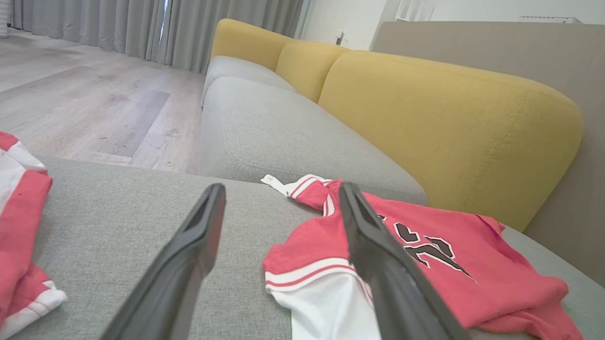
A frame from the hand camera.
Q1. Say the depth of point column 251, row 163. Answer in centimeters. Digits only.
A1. 59.3

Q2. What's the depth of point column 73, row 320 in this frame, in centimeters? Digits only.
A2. 15.9

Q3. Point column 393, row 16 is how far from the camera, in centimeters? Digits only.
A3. 180.2

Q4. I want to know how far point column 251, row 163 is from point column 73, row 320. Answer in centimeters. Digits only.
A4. 44.7

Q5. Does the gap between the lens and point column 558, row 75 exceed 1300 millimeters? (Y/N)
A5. N

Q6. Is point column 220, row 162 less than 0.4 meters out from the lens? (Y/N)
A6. N

